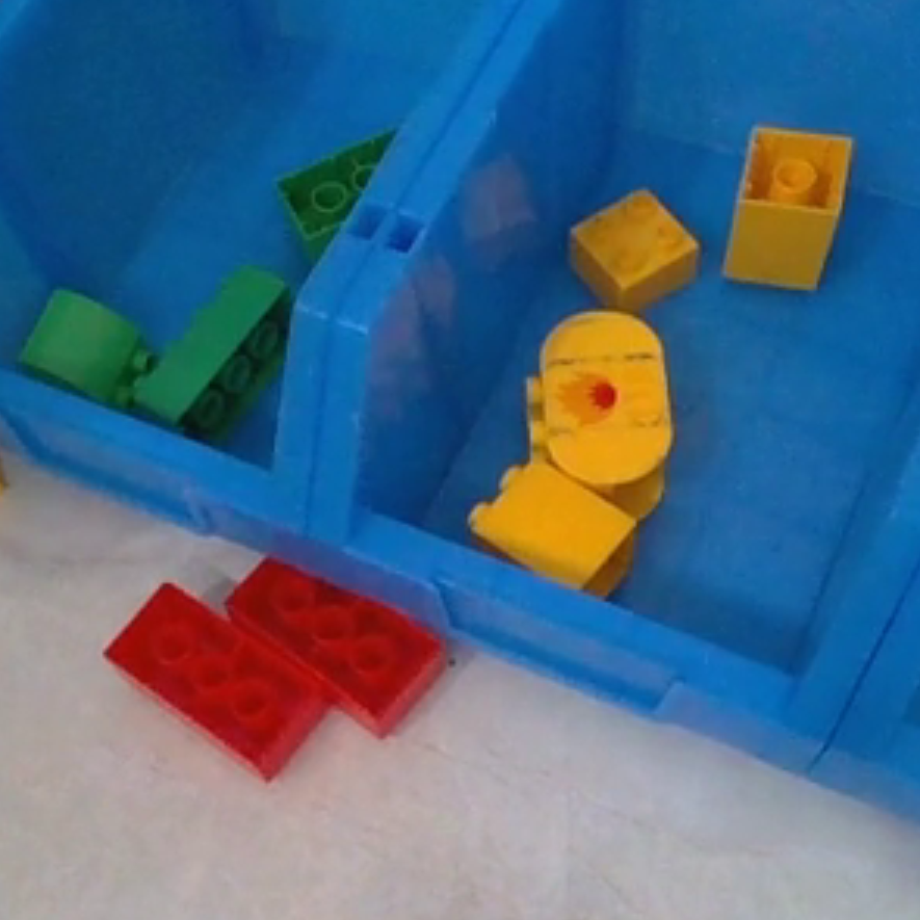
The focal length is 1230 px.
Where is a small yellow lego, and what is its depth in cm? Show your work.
Pixel: (637, 257)
Opposite edges: (588, 280), (680, 227)
Apparent span = √((680 - 588)² + (280 - 227)²) = 106 px
Physical span ≈ 3.5 cm
Distance = focal length × physical span / apparent span = 1230 × 3.5 / 106 = 40.6 cm
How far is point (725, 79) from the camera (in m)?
0.421
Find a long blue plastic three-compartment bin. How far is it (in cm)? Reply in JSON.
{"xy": [905, 469], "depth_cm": 27.6}
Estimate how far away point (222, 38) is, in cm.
46.5
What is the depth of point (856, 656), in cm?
29.0
